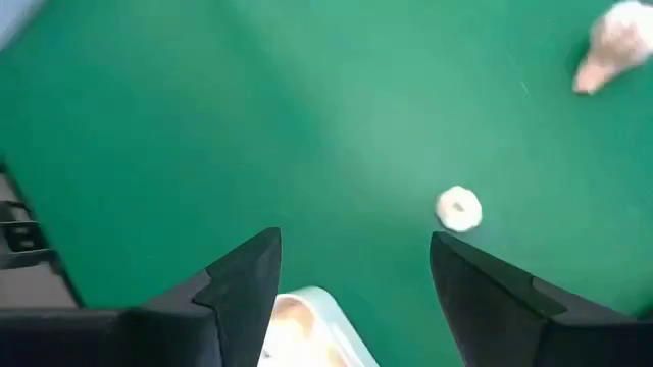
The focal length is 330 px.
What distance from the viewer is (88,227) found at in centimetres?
37.5

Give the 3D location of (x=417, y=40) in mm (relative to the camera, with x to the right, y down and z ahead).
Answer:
(84, -138, 311)

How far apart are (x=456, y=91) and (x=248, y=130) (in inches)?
8.06

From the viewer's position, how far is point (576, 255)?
0.262m

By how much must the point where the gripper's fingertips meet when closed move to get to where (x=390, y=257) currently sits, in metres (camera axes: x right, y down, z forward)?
(0.045, 0.045, 0.187)

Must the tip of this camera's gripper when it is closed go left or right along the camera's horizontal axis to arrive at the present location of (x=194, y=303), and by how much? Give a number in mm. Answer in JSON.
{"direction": "left", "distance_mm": 35}

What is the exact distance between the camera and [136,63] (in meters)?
0.386

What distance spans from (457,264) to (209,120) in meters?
0.324

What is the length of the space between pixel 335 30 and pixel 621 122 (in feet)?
0.859

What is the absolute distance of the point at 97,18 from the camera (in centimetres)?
40.8

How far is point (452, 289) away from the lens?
0.298 feet

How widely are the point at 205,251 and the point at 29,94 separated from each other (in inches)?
12.86

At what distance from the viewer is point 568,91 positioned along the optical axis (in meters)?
0.276

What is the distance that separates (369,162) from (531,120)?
14.1 centimetres

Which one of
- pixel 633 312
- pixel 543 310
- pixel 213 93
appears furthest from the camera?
pixel 213 93

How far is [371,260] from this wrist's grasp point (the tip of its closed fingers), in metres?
0.198

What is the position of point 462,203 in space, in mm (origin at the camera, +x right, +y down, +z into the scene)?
(108, 14, 267)

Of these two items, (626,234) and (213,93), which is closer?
(626,234)

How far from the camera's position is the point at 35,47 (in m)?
0.427

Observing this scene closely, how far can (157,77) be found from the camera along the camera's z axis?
0.376 meters

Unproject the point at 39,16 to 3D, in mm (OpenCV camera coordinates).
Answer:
(-379, -223, 432)

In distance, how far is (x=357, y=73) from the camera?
0.321m

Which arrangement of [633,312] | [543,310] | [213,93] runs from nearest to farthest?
1. [543,310]
2. [633,312]
3. [213,93]

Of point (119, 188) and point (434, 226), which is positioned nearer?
point (434, 226)

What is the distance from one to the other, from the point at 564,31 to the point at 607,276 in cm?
20.6

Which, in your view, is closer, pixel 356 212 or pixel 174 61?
pixel 356 212

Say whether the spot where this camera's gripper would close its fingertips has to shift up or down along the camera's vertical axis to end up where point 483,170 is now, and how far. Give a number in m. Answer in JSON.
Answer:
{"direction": "up", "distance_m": 0.032}
